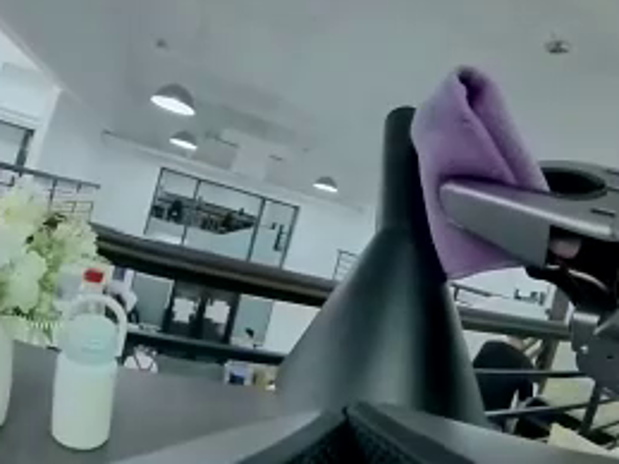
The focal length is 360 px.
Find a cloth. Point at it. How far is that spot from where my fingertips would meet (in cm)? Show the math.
Where the fingertips would meet: at (373, 390), depth ≈ 11.0 cm
Cloth: at (462, 130), depth ≈ 18.6 cm
Ahead = object depth - fingertip depth = 18.6 - 11.0 = 7.6 cm
Right of the fingertips ≈ 5.3 cm
Down from the fingertips ≈ -10.4 cm
Total distance = √(ahead² + right² + down²) = √(7.6² + 5.3² + (-10.4)²) = 13.9 cm
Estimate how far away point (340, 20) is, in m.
3.52
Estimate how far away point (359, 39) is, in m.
3.75
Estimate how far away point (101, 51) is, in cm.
397.6
